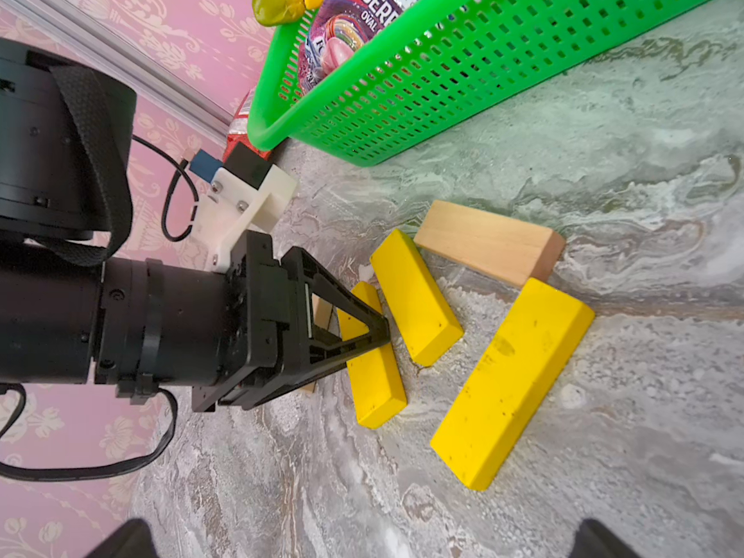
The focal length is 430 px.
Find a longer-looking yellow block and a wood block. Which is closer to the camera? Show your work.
Longer-looking yellow block: pixel (546, 324), depth ≈ 18.9 cm
Wood block: pixel (512, 249), depth ≈ 21.6 cm
Compare the depths: 18.9 < 21.6
Closer: longer-looking yellow block
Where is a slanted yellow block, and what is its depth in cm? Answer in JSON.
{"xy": [431, 329], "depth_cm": 23.9}
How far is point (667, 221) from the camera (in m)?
0.179
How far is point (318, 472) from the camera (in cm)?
29.2
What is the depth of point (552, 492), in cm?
17.8
